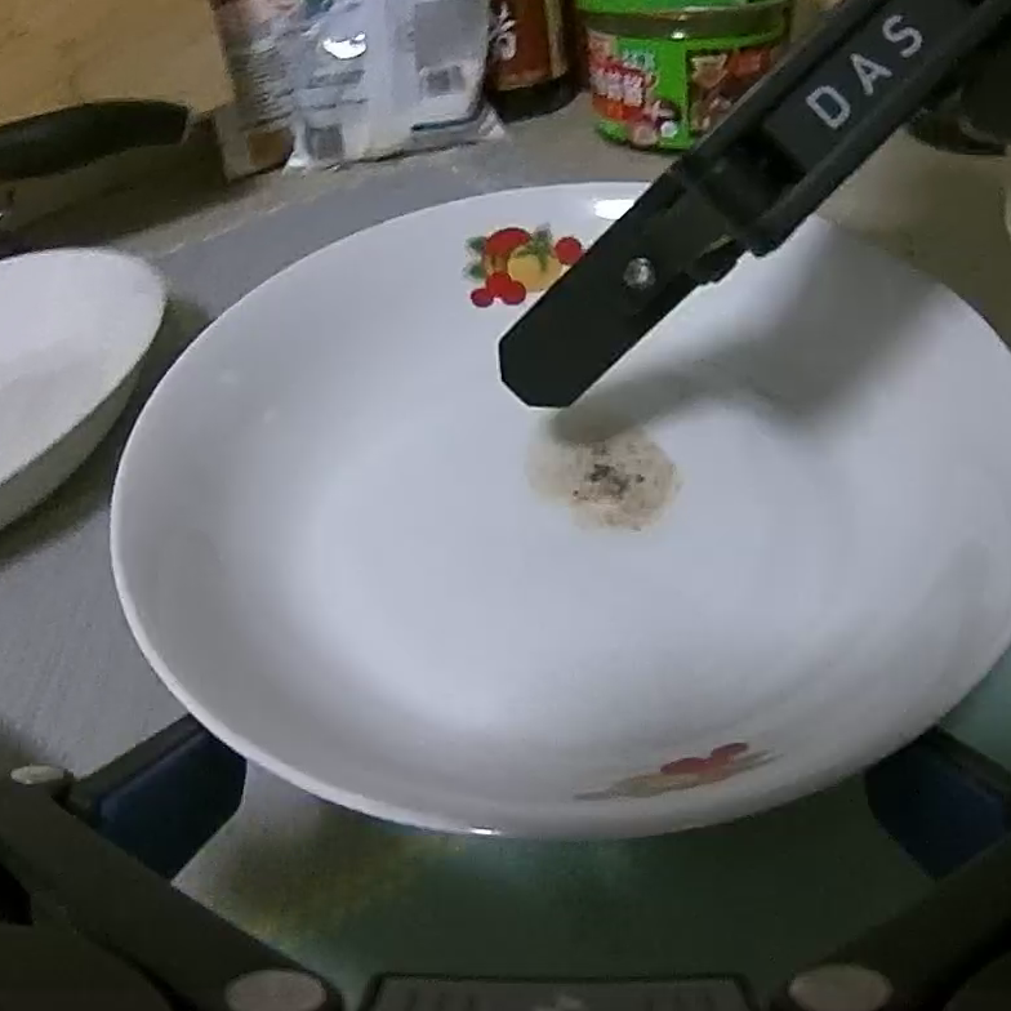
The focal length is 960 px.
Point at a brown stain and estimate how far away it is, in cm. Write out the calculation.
Pixel: (605, 480)
Endpoints: (537, 489), (677, 476)
Apparent size = √((677 − 537)² + (489 − 476)²) = 141 px
Actual size ≈ 2.8 cm
Depth = focal length × actual size / apparent size = 960 × 2.8 / 141 = 19.1 cm
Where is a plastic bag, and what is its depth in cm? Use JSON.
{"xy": [377, 7], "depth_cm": 41.5}
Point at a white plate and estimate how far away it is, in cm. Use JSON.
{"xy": [441, 600], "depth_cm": 17.4}
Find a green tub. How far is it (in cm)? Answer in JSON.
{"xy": [686, 52], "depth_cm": 39.4}
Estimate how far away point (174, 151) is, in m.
0.49
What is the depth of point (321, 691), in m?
0.15
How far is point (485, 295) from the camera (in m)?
0.23
